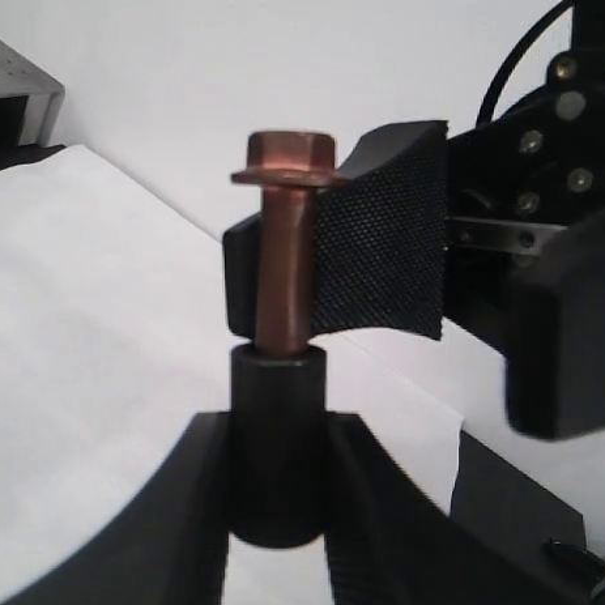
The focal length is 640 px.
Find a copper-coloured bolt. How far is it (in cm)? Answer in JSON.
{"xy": [289, 163], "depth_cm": 10.5}
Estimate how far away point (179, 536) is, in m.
0.076
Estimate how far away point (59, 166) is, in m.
0.734
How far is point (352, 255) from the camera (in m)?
0.121
